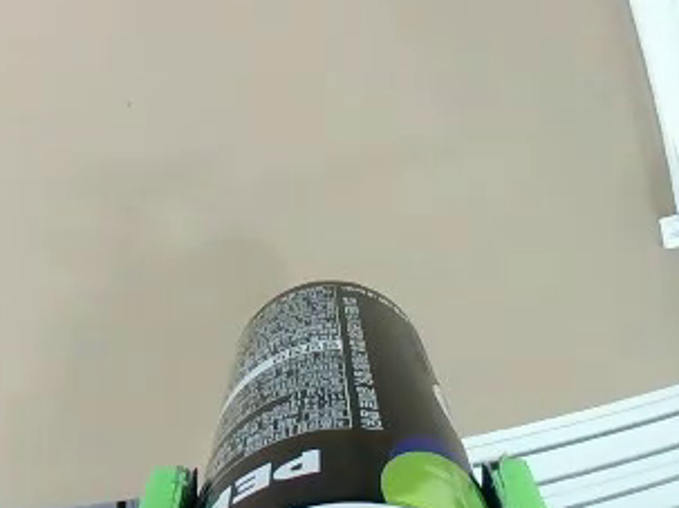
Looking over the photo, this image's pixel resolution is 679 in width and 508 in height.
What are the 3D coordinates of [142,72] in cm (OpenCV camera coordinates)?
(-12.0, -11.3, 48.2)

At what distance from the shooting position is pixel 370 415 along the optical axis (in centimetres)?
13.7

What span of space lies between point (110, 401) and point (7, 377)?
74 millimetres

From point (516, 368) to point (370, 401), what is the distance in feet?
1.235

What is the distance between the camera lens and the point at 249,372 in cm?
17.4

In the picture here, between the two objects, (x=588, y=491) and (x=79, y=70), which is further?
(x=588, y=491)

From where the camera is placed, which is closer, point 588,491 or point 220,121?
point 220,121

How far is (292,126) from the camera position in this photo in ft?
1.593

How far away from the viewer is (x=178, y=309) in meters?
0.498

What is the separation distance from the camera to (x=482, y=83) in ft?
1.583

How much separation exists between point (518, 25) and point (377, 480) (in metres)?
0.415

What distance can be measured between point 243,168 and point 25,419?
0.732 ft

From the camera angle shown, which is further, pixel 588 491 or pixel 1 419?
pixel 588 491

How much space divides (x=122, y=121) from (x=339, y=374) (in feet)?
1.220

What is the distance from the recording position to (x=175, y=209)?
1.611ft

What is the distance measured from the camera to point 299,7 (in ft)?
1.567

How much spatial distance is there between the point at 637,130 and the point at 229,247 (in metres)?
0.266

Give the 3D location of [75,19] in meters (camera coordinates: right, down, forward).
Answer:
(-0.163, -0.150, 0.478)

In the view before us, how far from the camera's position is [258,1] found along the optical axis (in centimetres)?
47.7

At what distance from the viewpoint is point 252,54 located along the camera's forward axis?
18.93 inches

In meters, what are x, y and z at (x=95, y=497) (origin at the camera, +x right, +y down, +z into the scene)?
(-0.161, 0.166, 0.512)
